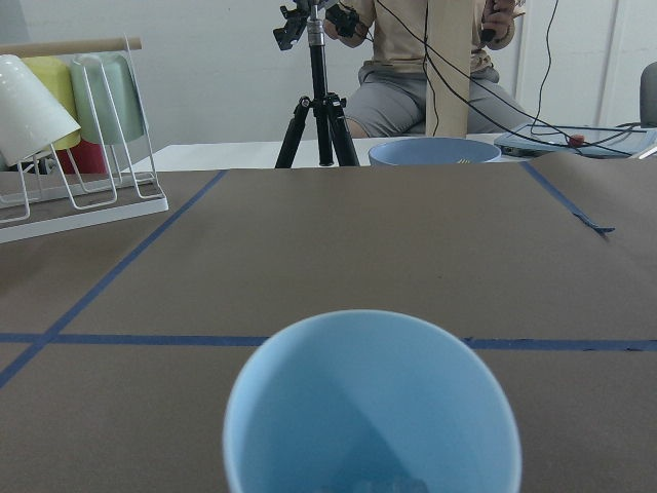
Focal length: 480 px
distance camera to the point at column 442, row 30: 1103 millimeters.
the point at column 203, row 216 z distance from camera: 503 millimeters.
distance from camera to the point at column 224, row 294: 348 millimeters.
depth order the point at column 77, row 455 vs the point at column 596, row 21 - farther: The point at column 596, row 21.
